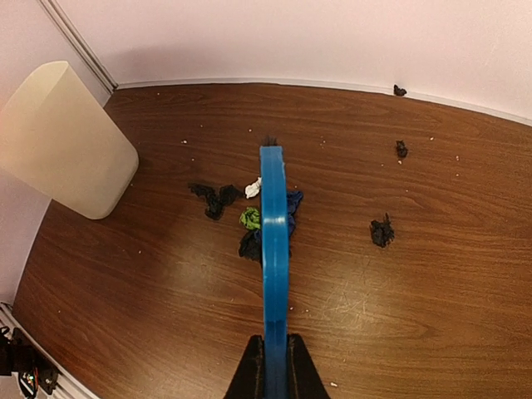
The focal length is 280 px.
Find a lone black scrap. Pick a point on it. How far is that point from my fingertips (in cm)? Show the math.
Where the fingertips would meet: pixel (274, 348), depth ≈ 9.2 cm
Lone black scrap: pixel (382, 232), depth ≈ 38.1 cm
Ahead = object depth - fingertip depth = 38.1 - 9.2 = 28.9 cm
Right of the fingertips ≈ 16.0 cm
Down from the fingertips ≈ -0.5 cm
Distance = √(ahead² + right² + down²) = √(28.9² + 16.0² + (-0.5)²) = 33.0 cm
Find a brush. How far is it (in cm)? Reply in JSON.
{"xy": [273, 241], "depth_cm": 8.0}
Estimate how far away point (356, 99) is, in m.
0.518
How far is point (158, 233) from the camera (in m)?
0.470
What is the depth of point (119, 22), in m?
0.528
